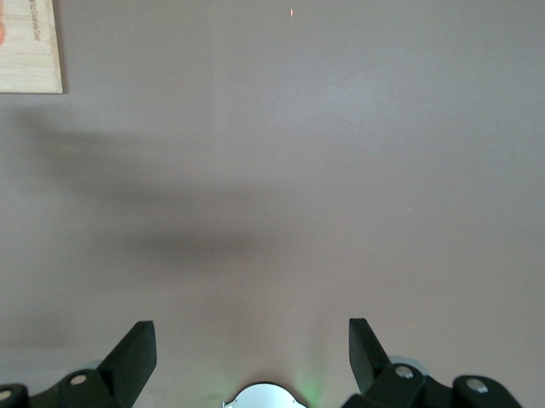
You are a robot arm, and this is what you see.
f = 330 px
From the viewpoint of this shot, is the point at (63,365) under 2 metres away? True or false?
True.

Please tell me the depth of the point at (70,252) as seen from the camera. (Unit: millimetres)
661 millimetres.

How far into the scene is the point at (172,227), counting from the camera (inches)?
25.4 inches.

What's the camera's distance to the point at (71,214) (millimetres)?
643 millimetres.

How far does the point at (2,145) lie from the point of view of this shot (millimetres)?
616 millimetres.

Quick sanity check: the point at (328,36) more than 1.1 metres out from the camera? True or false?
False.

